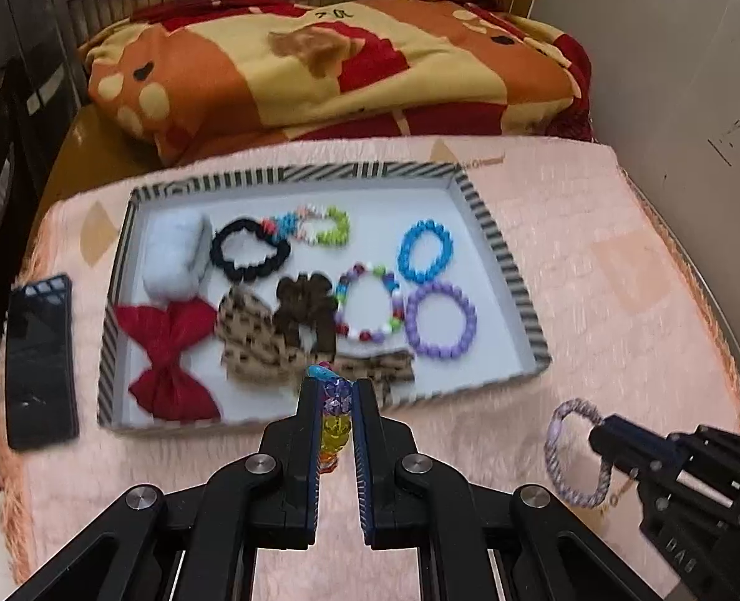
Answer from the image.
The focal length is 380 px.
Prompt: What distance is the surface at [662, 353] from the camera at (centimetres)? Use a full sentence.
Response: Looking through the camera, the surface at [662, 353] is about 34 centimetres away.

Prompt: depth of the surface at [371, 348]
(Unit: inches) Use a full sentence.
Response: From the viewpoint of this photo, the surface at [371, 348] is 11 inches away.

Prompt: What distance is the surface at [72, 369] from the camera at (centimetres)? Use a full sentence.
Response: From where the picture was taken, the surface at [72, 369] is about 24 centimetres away.

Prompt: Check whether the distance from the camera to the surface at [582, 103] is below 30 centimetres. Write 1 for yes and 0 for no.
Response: 0

